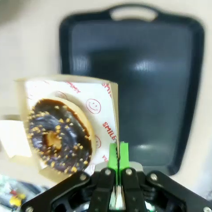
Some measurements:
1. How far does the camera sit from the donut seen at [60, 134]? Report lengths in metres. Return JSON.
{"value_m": 0.159}
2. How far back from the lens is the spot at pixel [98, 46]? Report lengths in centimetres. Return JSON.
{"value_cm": 30.4}
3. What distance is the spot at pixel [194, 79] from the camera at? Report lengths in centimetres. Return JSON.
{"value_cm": 29.4}
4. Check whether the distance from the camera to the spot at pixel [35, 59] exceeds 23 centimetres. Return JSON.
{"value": true}
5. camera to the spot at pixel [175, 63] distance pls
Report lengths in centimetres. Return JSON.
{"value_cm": 29.9}
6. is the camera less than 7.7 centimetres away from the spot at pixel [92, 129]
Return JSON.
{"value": false}
